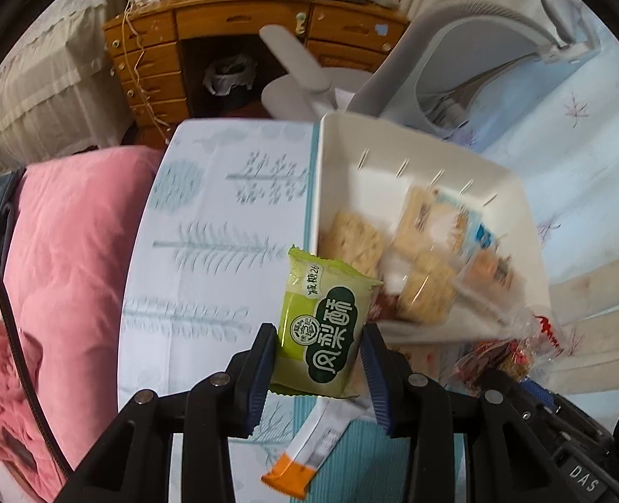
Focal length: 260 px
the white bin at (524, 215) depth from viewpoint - 281 mm
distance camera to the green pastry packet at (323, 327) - 111 mm
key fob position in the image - not found
